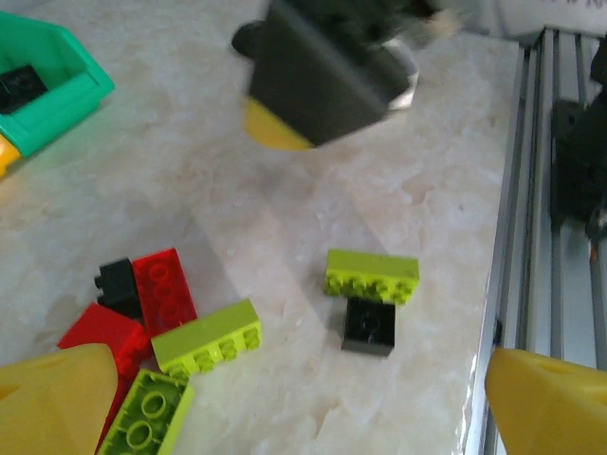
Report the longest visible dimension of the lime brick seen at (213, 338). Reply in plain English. Probably 6.2 centimetres.
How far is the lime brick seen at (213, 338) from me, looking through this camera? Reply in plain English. Around 22.3 centimetres.
